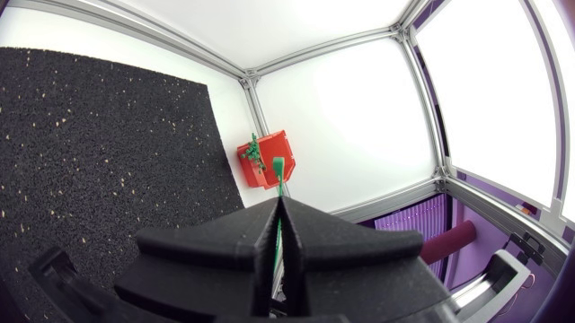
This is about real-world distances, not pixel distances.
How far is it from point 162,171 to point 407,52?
0.98 meters

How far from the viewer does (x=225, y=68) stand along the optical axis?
0.66 metres

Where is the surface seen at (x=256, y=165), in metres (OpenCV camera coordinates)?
(-0.064, 0.055, 0.571)

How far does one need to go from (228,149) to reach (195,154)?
178 millimetres

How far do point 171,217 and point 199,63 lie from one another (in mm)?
445

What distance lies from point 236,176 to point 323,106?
482 mm

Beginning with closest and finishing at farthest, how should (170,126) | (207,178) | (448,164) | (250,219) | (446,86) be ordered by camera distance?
(250,219) → (170,126) → (207,178) → (446,86) → (448,164)

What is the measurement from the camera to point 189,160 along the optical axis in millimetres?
370

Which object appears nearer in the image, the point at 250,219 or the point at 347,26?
the point at 250,219

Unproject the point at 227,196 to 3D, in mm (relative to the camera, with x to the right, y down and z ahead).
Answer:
(-123, 119, 466)

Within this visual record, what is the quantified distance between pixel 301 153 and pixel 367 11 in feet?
2.11

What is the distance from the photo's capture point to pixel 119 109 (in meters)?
0.23

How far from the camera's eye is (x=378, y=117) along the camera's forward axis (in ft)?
2.59

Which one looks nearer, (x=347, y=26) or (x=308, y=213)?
(x=308, y=213)

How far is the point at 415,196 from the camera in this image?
2.491 ft

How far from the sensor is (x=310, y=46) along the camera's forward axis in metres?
0.79

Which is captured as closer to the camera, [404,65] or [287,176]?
[287,176]

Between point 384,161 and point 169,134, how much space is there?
2.685 ft

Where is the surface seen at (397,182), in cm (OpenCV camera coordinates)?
(53.7, 16.5, 80.3)

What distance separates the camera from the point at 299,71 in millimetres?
840

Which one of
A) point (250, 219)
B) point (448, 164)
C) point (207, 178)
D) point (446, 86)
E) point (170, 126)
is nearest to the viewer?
point (250, 219)

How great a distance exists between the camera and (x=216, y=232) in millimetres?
49

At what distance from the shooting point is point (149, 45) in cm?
33.4
